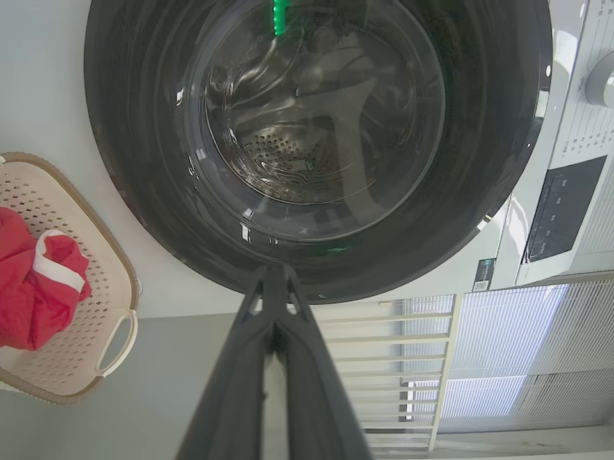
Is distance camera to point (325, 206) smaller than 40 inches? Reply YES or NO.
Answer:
YES
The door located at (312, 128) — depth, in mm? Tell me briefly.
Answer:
Relative to the camera, the door located at (312, 128) sits at a depth of 385 millimeters.
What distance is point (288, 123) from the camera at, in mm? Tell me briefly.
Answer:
Looking through the camera, point (288, 123) is about 383 millimeters away.
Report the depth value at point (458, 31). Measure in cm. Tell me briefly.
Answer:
The depth of point (458, 31) is 28.3 centimeters.
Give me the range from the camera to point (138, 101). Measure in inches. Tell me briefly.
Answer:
Point (138, 101) appears at a camera distance of 12.0 inches.
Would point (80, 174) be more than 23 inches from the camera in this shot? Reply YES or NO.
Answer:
NO
